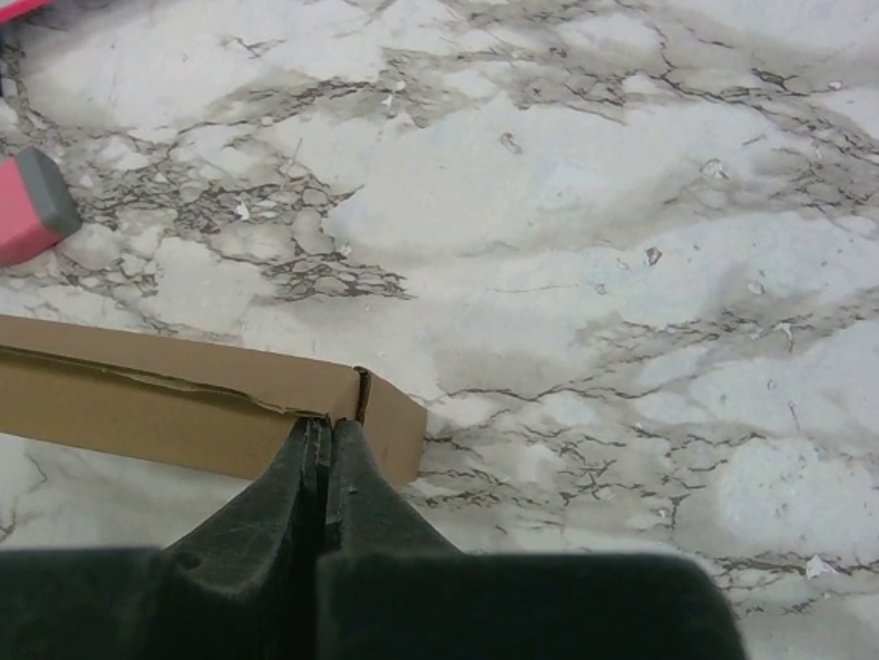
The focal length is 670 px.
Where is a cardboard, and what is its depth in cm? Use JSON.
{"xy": [192, 404], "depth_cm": 16.7}
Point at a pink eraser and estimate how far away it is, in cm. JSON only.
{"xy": [19, 215], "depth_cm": 31.9}
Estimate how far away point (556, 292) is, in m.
0.284
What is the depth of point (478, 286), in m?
0.291
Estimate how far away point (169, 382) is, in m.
0.165
